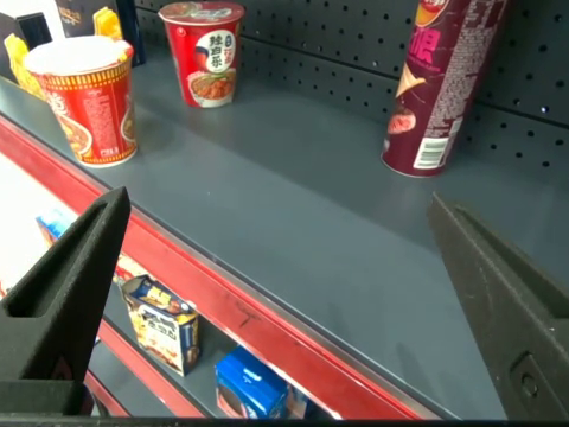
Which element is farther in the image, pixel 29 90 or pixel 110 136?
pixel 29 90

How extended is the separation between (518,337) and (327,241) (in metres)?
0.283

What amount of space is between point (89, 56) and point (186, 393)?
505mm

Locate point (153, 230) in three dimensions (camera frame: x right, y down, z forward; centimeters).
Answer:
(-12.7, 1.6, 36.7)

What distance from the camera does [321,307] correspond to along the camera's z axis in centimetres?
31.7

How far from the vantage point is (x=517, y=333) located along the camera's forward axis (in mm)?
90

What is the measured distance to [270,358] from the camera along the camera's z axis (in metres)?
0.331

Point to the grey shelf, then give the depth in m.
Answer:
[351,225], 0.388 m

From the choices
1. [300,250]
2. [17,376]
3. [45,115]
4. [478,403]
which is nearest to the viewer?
[17,376]

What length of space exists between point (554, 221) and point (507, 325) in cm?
38.5

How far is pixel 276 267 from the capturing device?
1.130ft

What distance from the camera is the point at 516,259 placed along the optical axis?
100mm

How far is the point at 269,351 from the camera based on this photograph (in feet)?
1.080

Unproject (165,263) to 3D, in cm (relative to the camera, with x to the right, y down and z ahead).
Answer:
(-11.6, 4.8, 37.1)

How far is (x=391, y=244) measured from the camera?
37.3 centimetres

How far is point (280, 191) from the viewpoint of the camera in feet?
1.373

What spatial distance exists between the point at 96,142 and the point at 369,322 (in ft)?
1.061

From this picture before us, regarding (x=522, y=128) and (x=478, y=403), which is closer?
(x=478, y=403)
